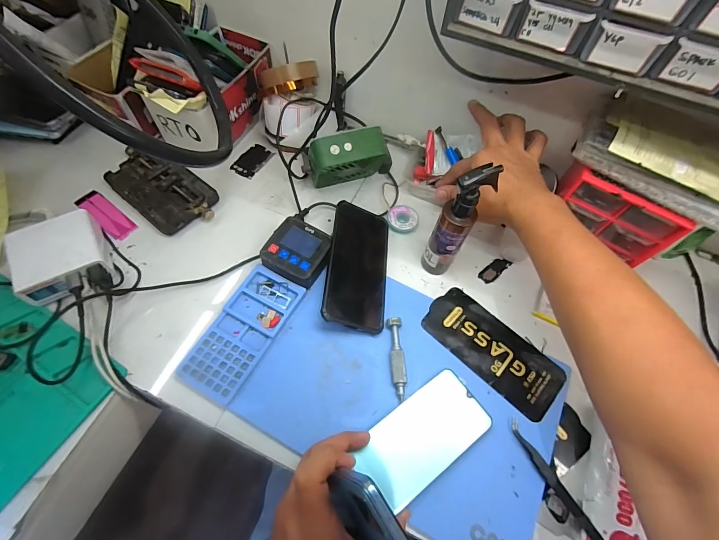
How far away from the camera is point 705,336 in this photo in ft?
1.416

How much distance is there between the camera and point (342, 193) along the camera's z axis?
516 millimetres

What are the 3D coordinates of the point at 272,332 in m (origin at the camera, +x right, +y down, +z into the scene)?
(-0.098, 0.070, 0.395)

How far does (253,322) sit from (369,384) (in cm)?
14.8

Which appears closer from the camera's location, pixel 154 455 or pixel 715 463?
pixel 715 463

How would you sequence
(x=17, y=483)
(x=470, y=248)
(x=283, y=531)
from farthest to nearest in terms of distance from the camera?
(x=470, y=248) → (x=17, y=483) → (x=283, y=531)

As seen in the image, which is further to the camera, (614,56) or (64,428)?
(64,428)

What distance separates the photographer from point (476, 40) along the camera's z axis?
31.3cm

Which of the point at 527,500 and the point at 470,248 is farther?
the point at 470,248

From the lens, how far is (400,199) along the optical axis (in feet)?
1.699

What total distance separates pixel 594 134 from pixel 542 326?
22.2 centimetres

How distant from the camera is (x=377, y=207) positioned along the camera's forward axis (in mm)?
508

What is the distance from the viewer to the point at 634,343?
253 millimetres

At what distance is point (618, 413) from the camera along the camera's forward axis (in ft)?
0.830

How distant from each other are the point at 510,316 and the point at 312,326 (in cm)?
24.6

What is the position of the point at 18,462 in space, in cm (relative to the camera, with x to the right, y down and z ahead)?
(-32.4, 18.3, 33.2)

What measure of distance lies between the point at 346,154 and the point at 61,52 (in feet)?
1.354

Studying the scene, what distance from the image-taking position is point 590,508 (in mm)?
329

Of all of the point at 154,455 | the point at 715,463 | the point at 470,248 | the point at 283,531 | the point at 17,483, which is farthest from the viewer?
the point at 154,455

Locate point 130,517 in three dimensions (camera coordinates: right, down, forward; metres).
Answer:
(-0.602, 0.651, 0.918)

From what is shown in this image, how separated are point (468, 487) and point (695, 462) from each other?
18.5cm

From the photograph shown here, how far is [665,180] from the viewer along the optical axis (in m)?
0.360

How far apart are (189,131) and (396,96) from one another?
0.312m
